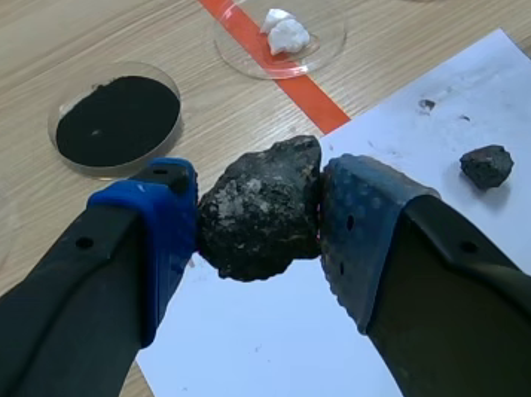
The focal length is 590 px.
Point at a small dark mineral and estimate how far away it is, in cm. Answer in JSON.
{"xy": [258, 219], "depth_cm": 13.1}
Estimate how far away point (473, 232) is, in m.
0.102
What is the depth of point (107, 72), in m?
0.416
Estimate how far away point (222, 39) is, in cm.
41.9
